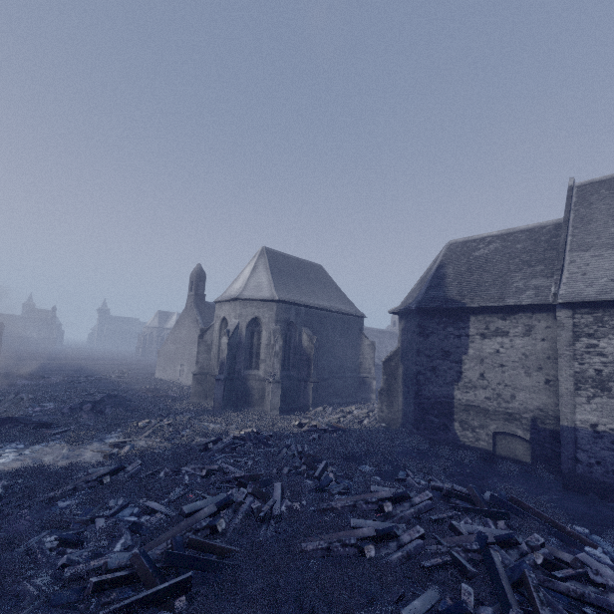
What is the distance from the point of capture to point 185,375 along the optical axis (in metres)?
32.9

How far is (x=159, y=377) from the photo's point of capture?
122 ft

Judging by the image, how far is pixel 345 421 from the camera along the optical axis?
19372mm

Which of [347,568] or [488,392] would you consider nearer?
[347,568]

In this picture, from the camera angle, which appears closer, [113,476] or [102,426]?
[113,476]

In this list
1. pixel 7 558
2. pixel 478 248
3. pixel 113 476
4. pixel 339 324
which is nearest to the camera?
pixel 7 558

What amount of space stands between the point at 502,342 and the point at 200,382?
18520mm

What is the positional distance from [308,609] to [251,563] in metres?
1.36

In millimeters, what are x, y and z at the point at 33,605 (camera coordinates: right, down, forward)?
(-4266, 4658, 4848)

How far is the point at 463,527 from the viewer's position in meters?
7.60

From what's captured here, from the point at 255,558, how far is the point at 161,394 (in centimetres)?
2078

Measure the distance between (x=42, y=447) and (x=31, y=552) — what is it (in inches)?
303

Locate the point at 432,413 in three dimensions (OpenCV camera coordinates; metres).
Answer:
(6.35, 5.42, 16.27)

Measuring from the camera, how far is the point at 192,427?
15.6 metres

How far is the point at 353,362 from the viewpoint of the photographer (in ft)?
89.4

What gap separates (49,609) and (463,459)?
14439 millimetres

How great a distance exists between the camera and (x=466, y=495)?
9.56 m

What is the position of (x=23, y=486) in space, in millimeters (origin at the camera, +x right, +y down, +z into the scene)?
(-7515, 4777, 8270)

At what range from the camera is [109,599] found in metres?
4.97

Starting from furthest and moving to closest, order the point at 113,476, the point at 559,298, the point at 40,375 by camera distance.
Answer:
the point at 40,375, the point at 559,298, the point at 113,476

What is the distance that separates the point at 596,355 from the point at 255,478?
12768 millimetres

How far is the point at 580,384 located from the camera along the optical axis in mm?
11935
